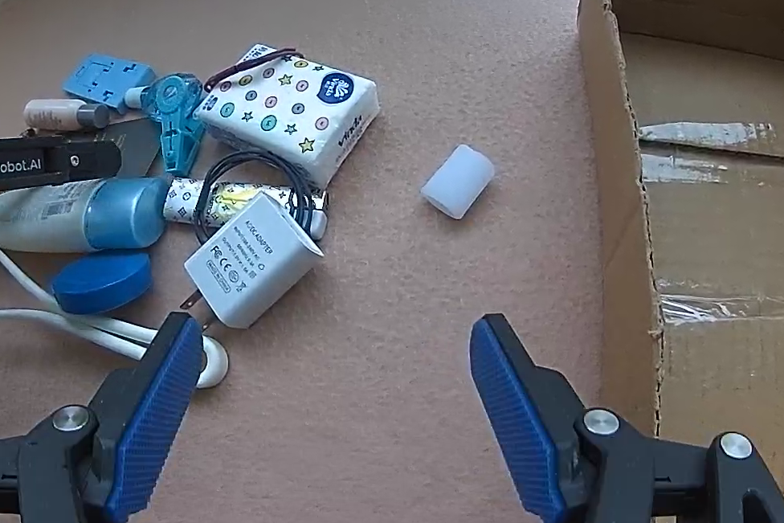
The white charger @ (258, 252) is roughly 0.050 m across.
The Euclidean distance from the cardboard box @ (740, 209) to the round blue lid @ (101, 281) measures 0.298 m.
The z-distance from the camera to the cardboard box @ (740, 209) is 0.176 m.
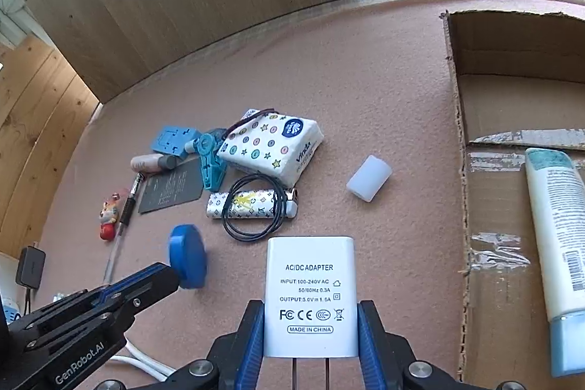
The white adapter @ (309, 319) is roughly 0.032 m across.
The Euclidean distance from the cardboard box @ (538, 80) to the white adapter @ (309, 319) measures 0.264 m.
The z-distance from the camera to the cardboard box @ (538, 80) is 0.192 m.
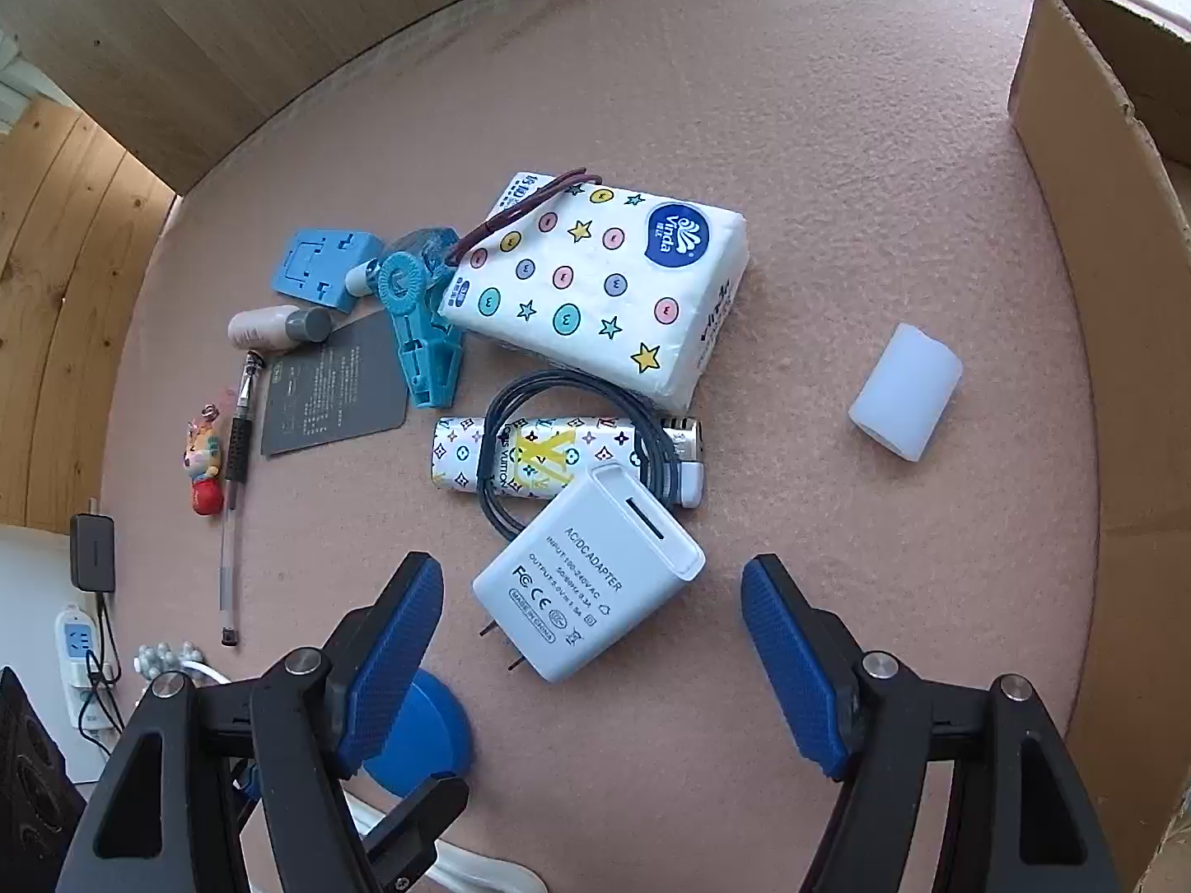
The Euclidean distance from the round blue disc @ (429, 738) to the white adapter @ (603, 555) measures 0.091 m.
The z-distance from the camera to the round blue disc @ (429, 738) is 0.134 m.
